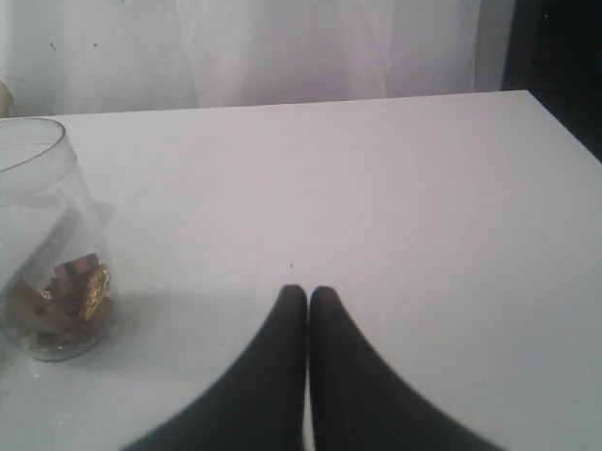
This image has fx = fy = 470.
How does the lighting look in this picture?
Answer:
The light is soft and fairly even, with a pale, slightly washed-out look.
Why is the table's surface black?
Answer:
It isn't black; it's white or pale.
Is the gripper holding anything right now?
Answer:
No, nothing.
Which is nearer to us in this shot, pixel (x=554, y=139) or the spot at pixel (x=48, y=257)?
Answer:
spot at pixel (x=48, y=257)
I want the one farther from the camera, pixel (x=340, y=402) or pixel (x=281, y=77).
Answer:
pixel (x=281, y=77)
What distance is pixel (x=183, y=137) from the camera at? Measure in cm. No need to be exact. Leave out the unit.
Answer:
57
